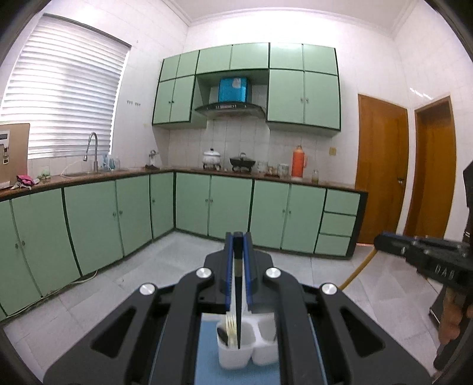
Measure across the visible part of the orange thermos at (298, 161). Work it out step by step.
Real span ≈ 33.6 cm
Opposite edges: (297, 179), (300, 145)
Span in pixels = √((300 - 297)² + (179 - 145)²) = 34 px
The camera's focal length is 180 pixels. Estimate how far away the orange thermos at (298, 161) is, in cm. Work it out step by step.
Distance from the camera = focal length · real span / span in pixels = 180 · 33.6 / 34 = 177.9 cm
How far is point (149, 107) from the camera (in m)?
2.02
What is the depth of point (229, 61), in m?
1.71
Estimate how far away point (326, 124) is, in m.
1.56
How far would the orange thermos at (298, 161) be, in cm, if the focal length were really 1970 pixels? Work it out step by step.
Distance from the camera = focal length · real span / span in pixels = 1970 · 33.6 / 34 = 1946.8 cm
